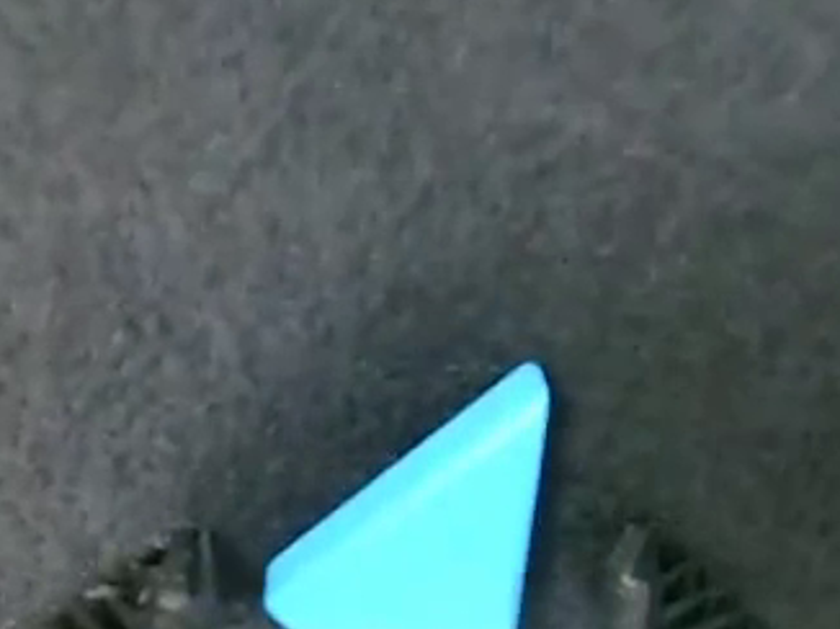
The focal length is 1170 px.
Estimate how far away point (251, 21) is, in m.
0.098
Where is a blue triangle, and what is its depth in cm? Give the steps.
Position in the image: (398, 589)
Endpoints: (288, 549), (523, 583)
Apparent size = √((523 - 288)² + (583 - 549)²) = 237 px
Real size ≈ 2.4 cm
Distance = focal length × real size / apparent size = 1170 × 2.4 / 237 = 11.8 cm
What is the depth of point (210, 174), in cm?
10.4
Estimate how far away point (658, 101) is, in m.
0.100
